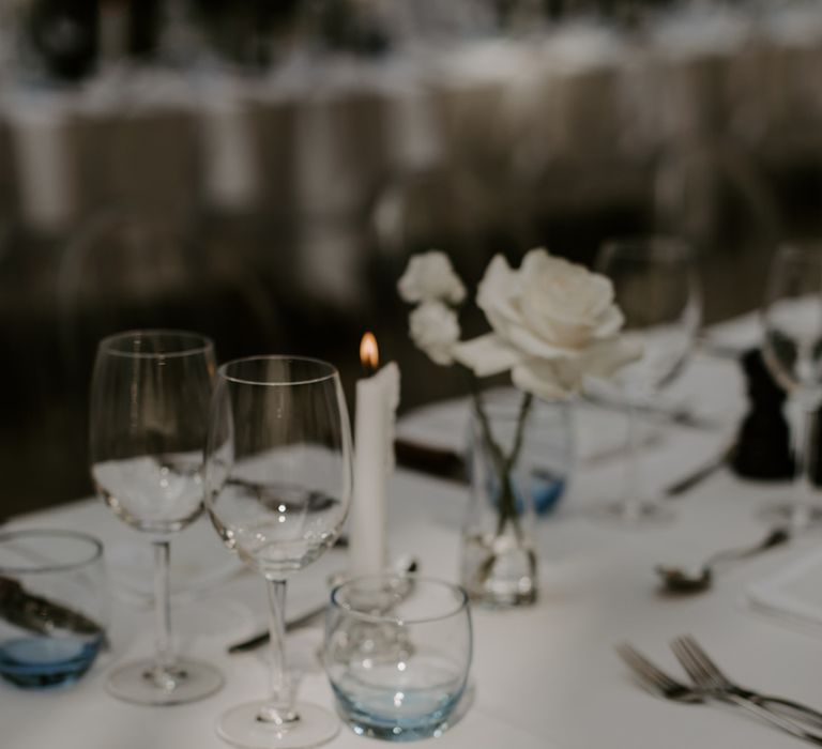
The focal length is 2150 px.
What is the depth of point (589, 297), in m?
1.293
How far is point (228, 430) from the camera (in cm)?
116.9
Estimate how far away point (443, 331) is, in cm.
131.8
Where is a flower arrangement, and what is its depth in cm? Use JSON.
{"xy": [519, 341], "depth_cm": 129.1}
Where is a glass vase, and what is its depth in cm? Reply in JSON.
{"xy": [510, 492], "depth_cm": 137.8}
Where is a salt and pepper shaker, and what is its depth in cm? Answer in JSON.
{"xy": [763, 426], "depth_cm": 165.6}
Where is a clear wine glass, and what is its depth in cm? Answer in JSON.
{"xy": [279, 510], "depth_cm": 117.5}
